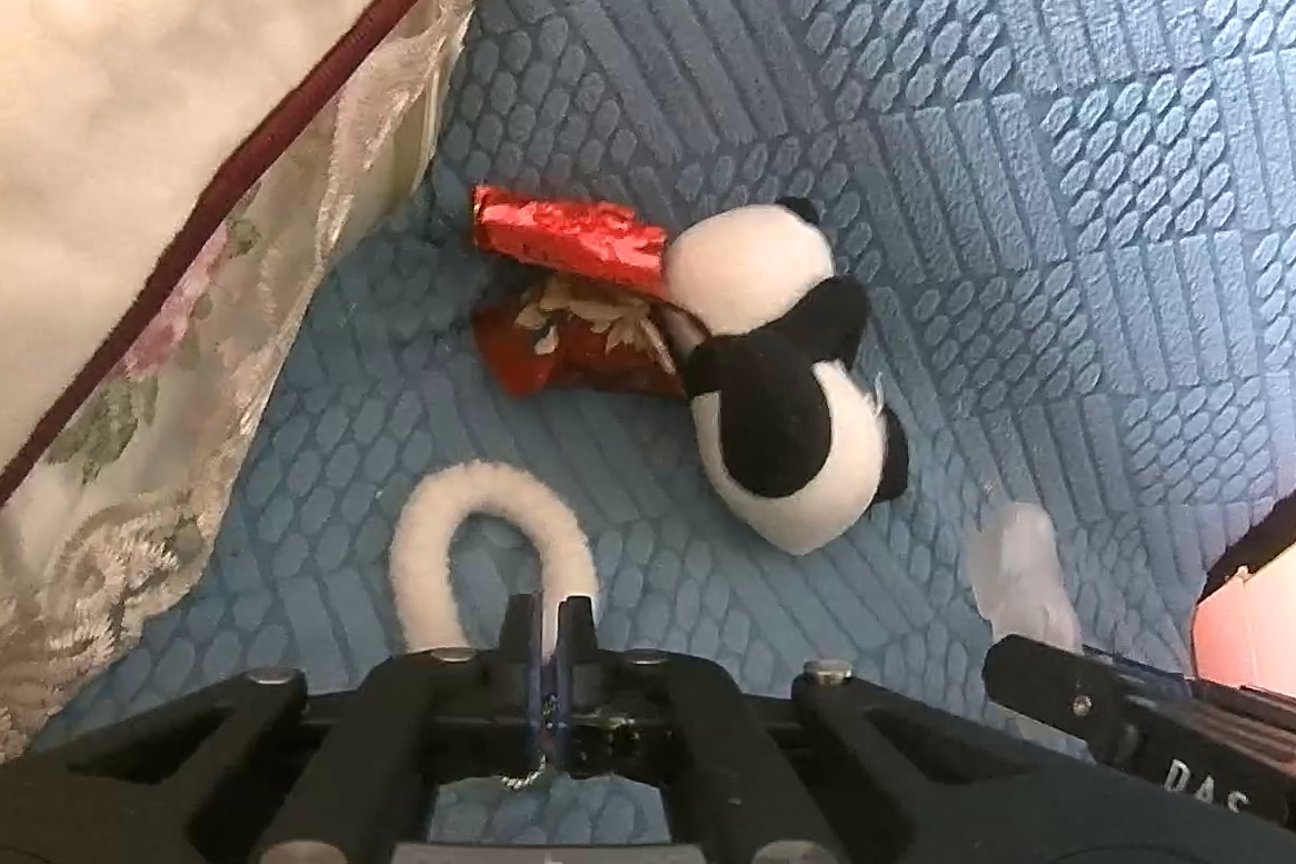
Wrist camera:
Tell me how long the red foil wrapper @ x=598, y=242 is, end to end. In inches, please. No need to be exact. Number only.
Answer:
2
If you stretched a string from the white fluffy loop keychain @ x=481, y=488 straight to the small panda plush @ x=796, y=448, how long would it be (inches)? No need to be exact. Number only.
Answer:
3
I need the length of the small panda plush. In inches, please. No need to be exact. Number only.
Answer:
4
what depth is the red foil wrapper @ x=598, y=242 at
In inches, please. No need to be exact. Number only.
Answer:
9
